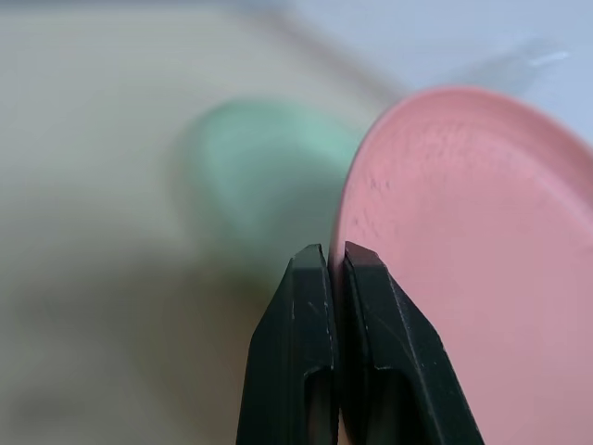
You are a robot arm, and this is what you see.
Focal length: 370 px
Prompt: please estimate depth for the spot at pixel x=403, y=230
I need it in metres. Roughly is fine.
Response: 0.13 m

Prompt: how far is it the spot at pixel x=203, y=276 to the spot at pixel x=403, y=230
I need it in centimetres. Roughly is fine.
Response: 9 cm

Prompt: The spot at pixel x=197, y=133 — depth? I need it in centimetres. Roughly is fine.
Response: 23 cm

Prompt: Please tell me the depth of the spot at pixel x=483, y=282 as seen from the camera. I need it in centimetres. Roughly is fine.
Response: 14 cm

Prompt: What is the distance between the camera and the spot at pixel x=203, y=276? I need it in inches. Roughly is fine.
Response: 6 in

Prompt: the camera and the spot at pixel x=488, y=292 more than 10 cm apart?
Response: yep

